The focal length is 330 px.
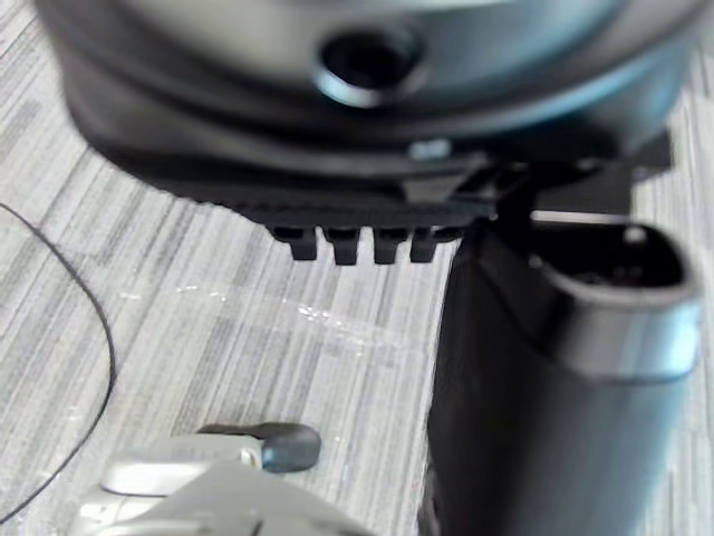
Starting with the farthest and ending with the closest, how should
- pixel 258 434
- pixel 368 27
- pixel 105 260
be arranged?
pixel 105 260 → pixel 258 434 → pixel 368 27

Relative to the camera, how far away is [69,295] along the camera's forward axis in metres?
0.504

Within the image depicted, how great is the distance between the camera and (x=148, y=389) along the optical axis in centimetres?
50.0

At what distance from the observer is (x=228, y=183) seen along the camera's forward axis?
0.183 feet

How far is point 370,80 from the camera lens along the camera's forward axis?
46 mm

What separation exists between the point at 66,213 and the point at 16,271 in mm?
112

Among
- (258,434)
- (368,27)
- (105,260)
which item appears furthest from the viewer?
(105,260)

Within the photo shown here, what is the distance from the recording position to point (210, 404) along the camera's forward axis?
0.511 m

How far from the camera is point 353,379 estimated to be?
56.7cm

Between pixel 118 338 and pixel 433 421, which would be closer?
pixel 433 421

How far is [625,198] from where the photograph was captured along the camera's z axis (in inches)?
2.11

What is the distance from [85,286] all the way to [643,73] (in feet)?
2.211

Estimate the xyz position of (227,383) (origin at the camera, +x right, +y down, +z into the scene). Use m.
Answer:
(-0.231, 0.146, 0.522)

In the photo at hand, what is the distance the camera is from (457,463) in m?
0.066

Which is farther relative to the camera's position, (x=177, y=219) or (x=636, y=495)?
(x=177, y=219)

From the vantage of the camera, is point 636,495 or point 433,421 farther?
point 433,421

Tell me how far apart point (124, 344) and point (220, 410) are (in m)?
0.179

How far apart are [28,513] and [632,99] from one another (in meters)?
0.722

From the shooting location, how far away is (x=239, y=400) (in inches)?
20.48

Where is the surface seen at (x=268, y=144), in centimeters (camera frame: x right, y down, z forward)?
(-1.6, -2.2, 4.9)

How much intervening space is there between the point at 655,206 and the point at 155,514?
1.116 metres

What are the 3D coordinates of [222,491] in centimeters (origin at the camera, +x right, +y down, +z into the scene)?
(-9.9, 13.2, 21.8)

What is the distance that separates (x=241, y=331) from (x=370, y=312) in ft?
0.731
